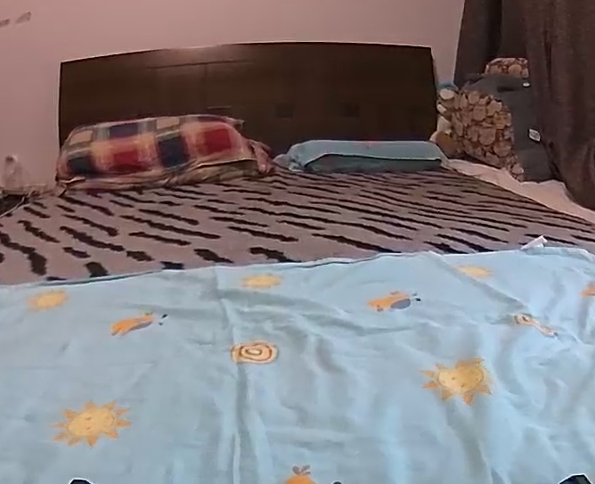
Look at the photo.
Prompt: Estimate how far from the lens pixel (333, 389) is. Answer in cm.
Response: Looks like 40.6 centimetres.

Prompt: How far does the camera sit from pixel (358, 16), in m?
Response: Maybe 2.124 metres.

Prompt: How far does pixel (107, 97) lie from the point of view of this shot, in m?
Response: Looks like 2.012 metres.

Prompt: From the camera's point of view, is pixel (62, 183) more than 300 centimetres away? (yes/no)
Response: no

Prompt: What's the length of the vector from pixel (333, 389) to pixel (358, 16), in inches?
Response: Straight line: 79.6 inches.

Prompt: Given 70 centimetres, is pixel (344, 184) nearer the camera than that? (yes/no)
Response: no

